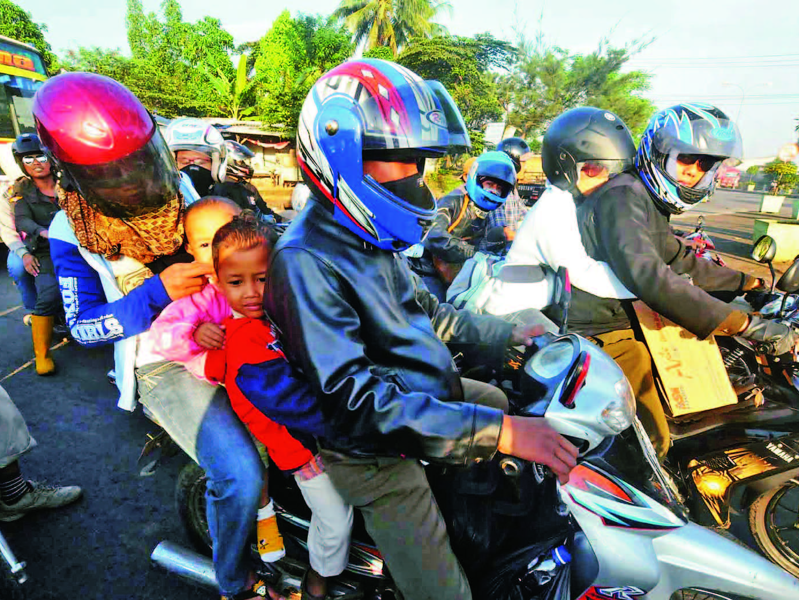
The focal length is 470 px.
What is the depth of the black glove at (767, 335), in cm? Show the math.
Opposite edges: (748, 320), (795, 346)
True size ~ 24.7 cm
Apparent size = sqrt((795 - 748)**2 + (346 - 320)**2) = 54 px
Distance = focal length * true size / apparent size = 470 * 24.7 / 54 = 215.0 cm
